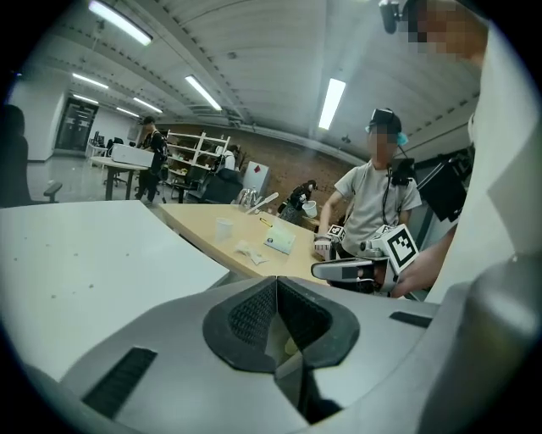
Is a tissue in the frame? yep
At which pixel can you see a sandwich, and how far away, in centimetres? no sandwich in view
